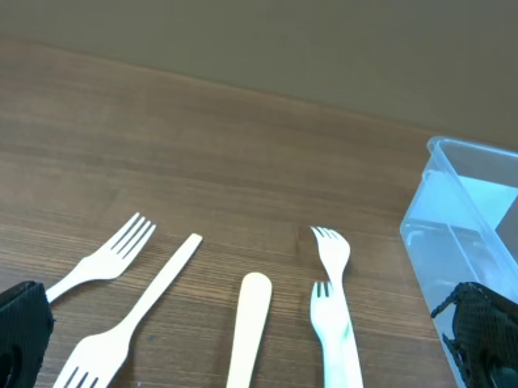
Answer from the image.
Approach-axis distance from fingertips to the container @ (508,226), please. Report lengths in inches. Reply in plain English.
The axial distance from the jaws to the container @ (508,226) is 10.7 inches.
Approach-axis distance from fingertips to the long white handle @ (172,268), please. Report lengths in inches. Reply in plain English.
The axial distance from the jaws to the long white handle @ (172,268) is 6.8 inches.
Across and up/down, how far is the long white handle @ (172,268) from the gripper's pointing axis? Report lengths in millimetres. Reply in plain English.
To line the gripper up with the long white handle @ (172,268) in its own frame, it should move 60 millimetres to the left and 141 millimetres down.
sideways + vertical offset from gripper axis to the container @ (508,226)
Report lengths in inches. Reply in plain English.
The sideways and vertical offset from the gripper's axis to the container @ (508,226) is 9.8 inches to the right and 6.9 inches down.
